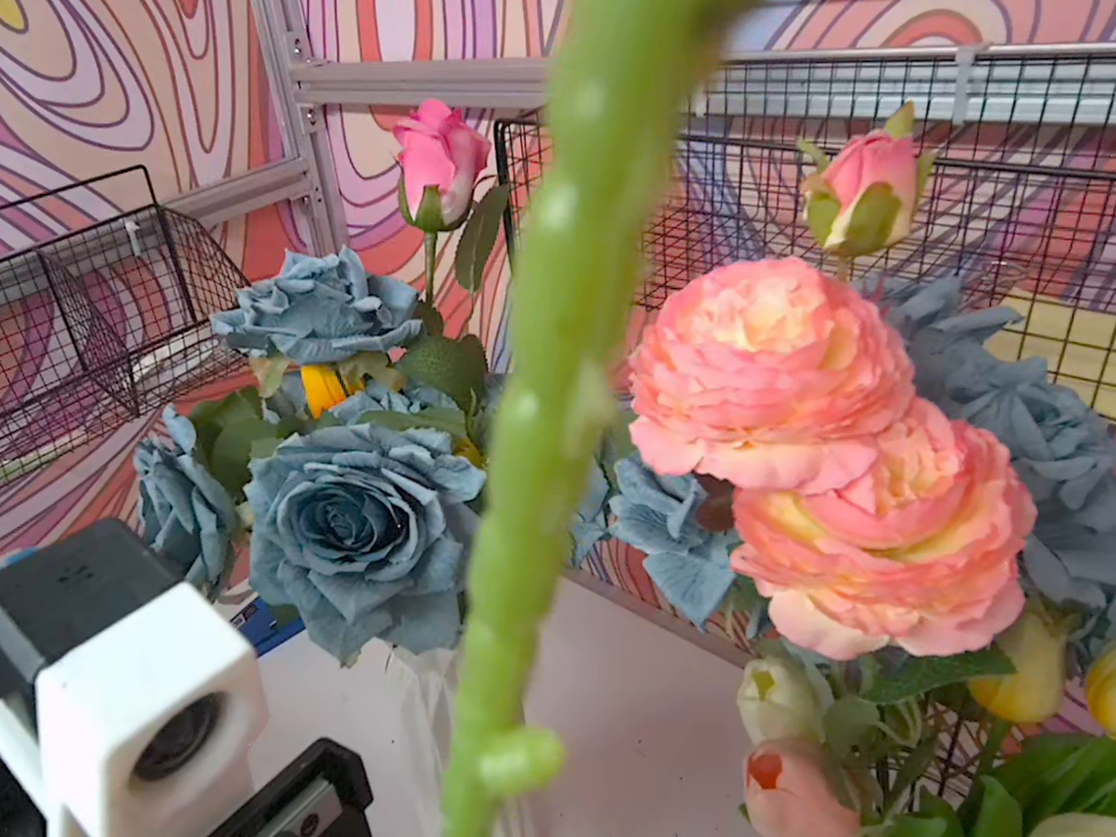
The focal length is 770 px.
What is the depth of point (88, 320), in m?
0.71
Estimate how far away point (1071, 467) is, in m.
0.24
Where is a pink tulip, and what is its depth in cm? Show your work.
Pixel: (800, 818)
Edge pixels: (753, 825), (829, 781)
Span in pixels = √((829 - 753)² + (825 - 781)²) = 88 px
Physical span ≈ 2.8 cm
Depth = focal length × physical span / span in pixels = 770 × 2.8 / 88 = 24.5 cm
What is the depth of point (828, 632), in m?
0.22
